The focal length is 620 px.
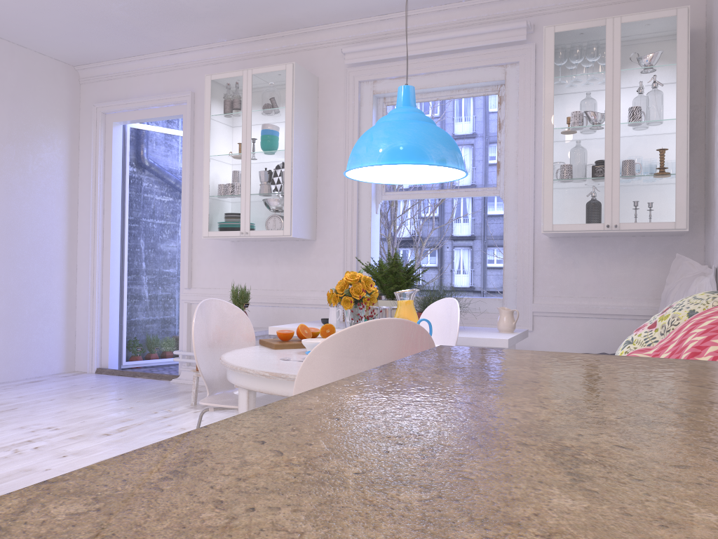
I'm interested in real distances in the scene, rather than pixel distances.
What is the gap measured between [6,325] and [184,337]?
1.50 metres

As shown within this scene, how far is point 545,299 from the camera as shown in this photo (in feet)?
14.0

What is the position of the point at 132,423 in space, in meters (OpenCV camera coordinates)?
(-1.43, 0.97, 3.93)

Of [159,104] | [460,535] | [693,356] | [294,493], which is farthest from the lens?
[159,104]

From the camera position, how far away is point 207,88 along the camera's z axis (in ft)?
16.3

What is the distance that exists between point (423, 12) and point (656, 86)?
1.78m

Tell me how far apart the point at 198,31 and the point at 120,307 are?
271 centimetres

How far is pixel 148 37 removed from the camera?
522cm

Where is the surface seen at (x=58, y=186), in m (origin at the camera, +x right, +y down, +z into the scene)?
(-2.81, -0.78, 5.82)

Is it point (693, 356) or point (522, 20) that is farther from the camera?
point (522, 20)

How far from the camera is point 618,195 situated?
3.74 meters

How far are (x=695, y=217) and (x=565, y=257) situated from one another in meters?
0.82

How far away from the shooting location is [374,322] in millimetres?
1513

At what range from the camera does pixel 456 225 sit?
7.95 metres

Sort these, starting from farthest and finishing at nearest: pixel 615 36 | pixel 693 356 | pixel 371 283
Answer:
pixel 615 36 → pixel 371 283 → pixel 693 356

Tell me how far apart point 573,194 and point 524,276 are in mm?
733

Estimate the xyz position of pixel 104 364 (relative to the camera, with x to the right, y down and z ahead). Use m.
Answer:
(-2.43, 0.91, 5.93)

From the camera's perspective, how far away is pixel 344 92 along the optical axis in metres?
4.91

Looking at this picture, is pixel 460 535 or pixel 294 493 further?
pixel 294 493

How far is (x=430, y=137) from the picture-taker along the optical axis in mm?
2631

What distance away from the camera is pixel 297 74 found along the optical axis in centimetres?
469

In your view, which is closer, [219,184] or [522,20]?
[522,20]

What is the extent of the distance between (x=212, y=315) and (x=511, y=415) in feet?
7.71
